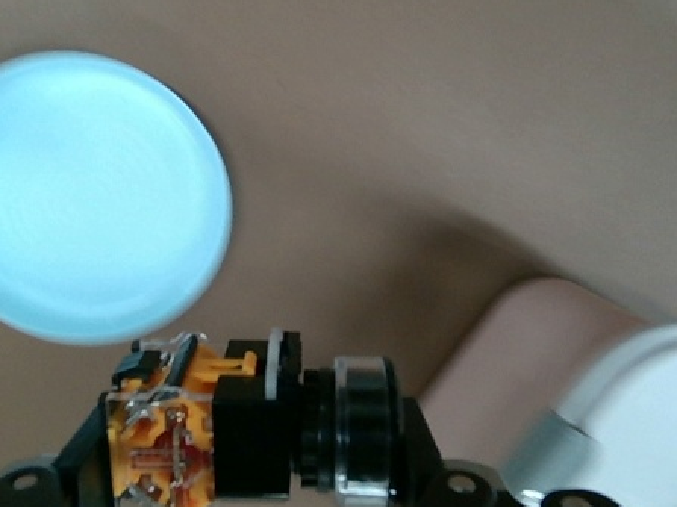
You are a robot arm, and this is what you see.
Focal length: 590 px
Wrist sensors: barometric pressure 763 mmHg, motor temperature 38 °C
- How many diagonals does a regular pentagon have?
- five diagonals
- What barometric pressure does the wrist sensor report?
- The barometric pressure reads 763 mmHg.
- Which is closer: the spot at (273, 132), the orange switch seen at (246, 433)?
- the orange switch seen at (246, 433)
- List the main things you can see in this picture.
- light blue disc, orange and black mechanical part, pinkish object, white rounded object, brown-grey surface
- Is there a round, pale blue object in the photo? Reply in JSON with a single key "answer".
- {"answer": "yes"}
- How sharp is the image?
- The image is rather soft and slightly blurry.
